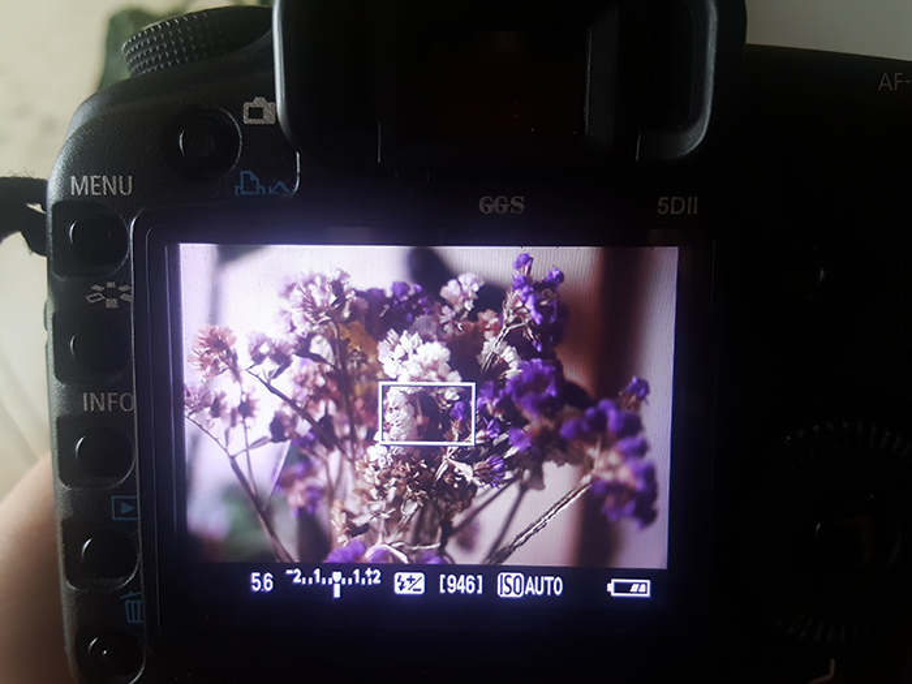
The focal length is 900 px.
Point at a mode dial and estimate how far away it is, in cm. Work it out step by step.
Location: (196, 37)
Edges: (124, 57), (271, 16)
Size in pixels = √((271 - 124)² + (57 - 16)²) = 153 px
True size ≈ 2.0 cm
Depth = focal length × true size / size in pixels = 900 × 2.0 / 153 = 11.8 cm
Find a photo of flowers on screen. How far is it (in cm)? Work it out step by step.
Location: (426, 405)
Edges: (184, 401), (669, 413)
Size in pixels = √((669 - 184)² + (413 - 401)²) = 485 px
True size ≈ 6.0 cm
Depth = focal length × true size / size in pixels = 900 × 6.0 / 485 = 11.1 cm
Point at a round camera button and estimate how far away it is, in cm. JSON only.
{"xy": [209, 146], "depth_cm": 11.1}
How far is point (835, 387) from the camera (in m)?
0.114
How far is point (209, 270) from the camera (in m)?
0.109
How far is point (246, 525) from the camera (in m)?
0.113
